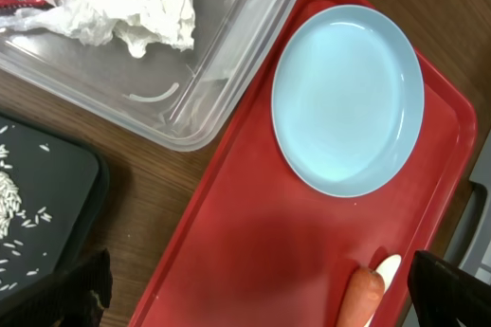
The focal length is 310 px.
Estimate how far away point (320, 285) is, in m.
0.34
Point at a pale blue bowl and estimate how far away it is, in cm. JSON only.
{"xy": [349, 84], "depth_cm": 31.7}
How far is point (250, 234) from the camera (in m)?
0.30
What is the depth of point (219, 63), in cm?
25.6
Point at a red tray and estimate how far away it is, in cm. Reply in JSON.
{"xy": [273, 241], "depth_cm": 30.7}
